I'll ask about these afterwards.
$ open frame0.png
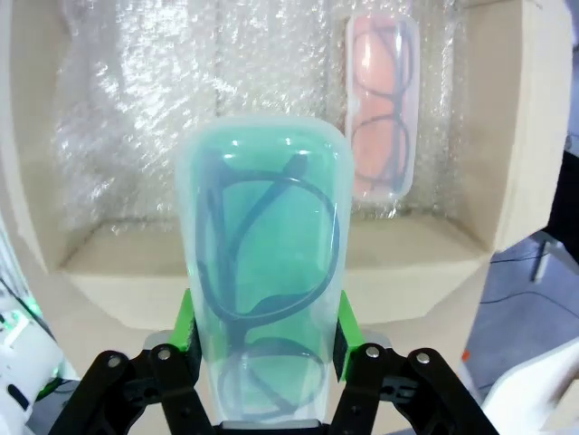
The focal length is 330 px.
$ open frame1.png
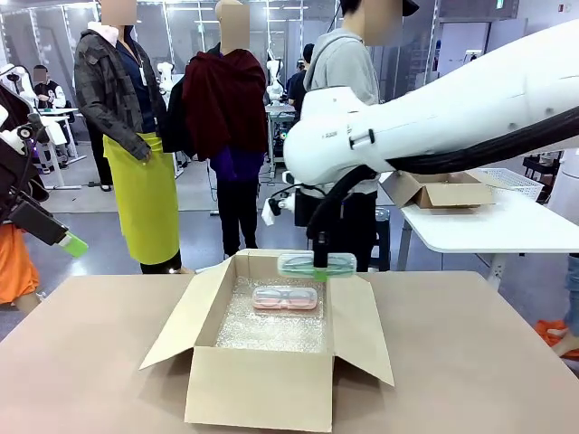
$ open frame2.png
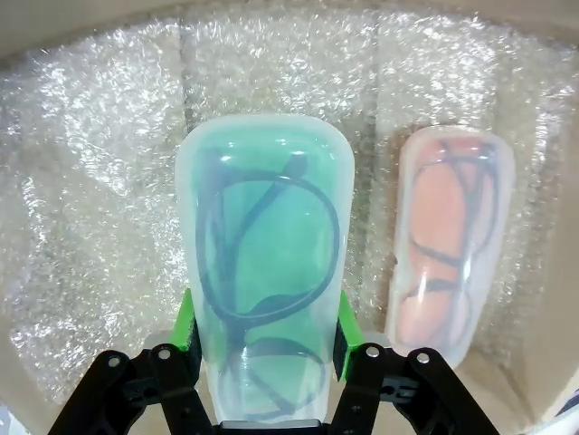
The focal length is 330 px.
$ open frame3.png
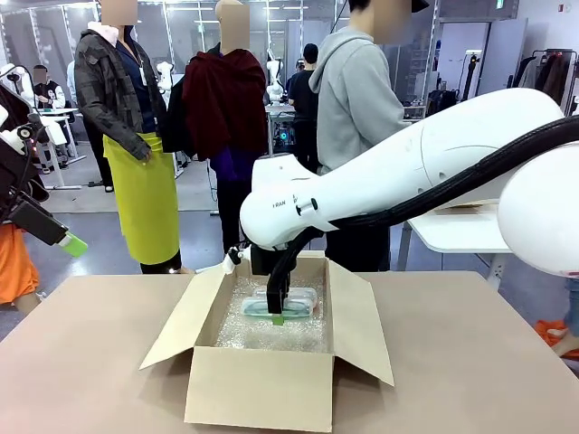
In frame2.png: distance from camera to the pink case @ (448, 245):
16.0 centimeters
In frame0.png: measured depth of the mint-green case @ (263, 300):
11.2 centimeters
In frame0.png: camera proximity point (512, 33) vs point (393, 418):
Point (512, 33)
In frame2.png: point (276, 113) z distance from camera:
14.9 centimeters
